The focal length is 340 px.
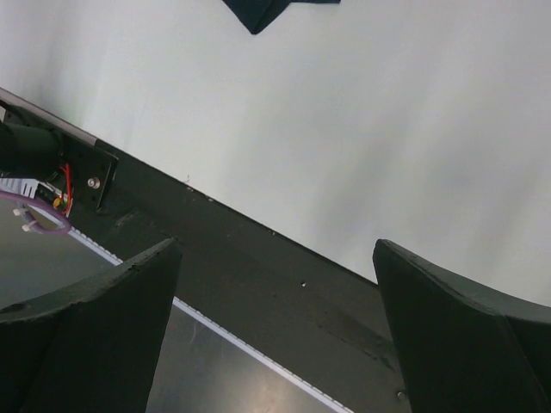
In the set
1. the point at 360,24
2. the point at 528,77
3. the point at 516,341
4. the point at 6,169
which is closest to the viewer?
the point at 516,341

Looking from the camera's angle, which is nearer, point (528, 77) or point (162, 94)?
point (528, 77)

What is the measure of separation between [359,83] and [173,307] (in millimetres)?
302

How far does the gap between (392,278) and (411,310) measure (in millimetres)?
21

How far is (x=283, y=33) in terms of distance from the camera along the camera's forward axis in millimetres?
323

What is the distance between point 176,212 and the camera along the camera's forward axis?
372mm

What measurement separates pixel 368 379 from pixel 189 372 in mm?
194

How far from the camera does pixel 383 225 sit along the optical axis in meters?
0.300

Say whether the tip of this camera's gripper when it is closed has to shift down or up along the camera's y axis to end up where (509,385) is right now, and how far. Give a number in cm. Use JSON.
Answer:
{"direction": "down", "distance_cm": 1.8}

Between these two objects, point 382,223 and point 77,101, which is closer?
point 382,223

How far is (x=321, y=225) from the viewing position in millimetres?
319

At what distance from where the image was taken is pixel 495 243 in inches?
10.68

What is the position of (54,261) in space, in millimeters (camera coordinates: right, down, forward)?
(-296, 68, 439)

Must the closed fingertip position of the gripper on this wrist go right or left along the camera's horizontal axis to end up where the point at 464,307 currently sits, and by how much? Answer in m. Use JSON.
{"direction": "right", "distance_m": 0.045}

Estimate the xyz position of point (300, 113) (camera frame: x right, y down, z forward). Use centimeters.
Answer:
(2.0, -9.2, 32.1)

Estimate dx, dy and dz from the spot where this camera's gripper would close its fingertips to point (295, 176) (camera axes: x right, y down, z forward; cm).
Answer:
(1.7, -4.8, 17.6)

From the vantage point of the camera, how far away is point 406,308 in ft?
0.375

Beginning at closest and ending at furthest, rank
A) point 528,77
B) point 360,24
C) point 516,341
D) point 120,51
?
point 516,341 → point 528,77 → point 360,24 → point 120,51

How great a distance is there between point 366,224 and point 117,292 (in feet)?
0.806

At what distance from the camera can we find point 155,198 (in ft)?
1.250

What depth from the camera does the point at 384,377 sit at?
0.994 ft

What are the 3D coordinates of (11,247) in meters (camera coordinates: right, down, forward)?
(-0.376, 0.054, 0.466)

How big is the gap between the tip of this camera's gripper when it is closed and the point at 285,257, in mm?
185

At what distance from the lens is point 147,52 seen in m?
0.378

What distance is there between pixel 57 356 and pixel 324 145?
27.7 centimetres

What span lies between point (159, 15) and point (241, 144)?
18.0 cm

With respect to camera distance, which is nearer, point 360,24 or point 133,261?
point 133,261
